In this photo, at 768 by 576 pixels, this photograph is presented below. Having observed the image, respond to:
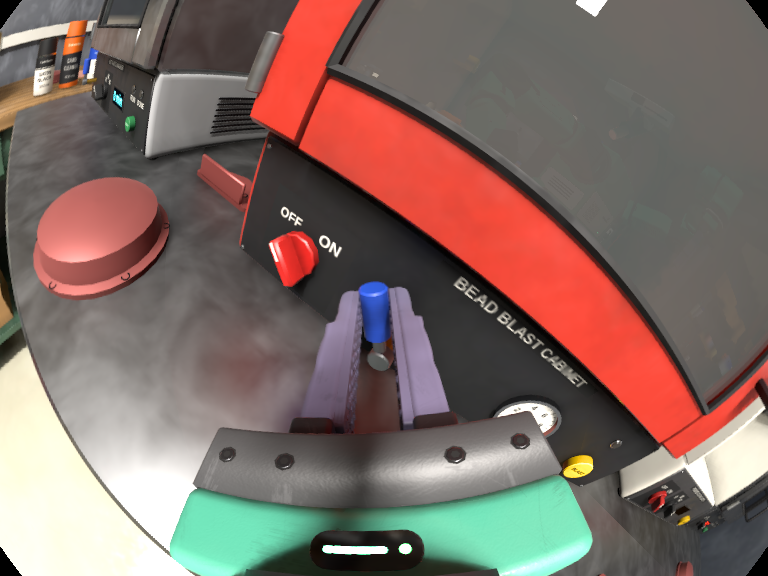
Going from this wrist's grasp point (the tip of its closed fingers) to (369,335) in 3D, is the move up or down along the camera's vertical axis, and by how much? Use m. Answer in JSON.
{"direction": "down", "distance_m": 0.019}

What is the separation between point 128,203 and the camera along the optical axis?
0.516ft

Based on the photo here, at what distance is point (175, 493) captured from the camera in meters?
0.092

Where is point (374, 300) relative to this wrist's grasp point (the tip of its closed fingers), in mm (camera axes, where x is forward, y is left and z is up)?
(-24, 0, 2)

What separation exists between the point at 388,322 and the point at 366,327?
0.50 inches

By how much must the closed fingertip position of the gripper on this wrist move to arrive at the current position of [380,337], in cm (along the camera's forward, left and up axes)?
(-1.2, -0.3, -1.9)

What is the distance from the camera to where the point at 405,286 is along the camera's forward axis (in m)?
0.177

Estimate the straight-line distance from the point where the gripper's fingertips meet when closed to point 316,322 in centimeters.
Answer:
8.4

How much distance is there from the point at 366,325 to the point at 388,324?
1.2 cm

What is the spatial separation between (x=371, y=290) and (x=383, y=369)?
55 millimetres

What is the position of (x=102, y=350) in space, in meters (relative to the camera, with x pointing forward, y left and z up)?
(0.115, 0.188, -0.042)

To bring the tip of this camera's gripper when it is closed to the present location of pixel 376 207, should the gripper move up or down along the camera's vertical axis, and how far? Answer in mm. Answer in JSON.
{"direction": "up", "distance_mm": 56}

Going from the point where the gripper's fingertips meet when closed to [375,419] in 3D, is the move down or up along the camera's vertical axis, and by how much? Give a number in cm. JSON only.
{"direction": "down", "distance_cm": 9.0}

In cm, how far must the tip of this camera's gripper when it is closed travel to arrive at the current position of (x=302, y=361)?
7.9

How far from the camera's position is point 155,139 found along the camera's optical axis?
23.2cm

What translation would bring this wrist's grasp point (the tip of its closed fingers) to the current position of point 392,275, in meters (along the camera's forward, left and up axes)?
(0.009, -0.011, 0.016)

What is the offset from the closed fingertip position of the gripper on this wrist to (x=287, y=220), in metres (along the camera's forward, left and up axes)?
(0.022, 0.065, 0.057)

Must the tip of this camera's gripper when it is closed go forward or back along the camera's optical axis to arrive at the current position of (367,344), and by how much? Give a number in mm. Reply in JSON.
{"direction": "forward", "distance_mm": 47}

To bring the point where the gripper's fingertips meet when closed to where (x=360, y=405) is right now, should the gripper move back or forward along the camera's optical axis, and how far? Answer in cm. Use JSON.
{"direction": "forward", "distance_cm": 2.8}

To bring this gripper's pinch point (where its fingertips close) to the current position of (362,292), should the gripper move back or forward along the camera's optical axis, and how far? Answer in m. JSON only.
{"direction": "back", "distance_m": 0.022}
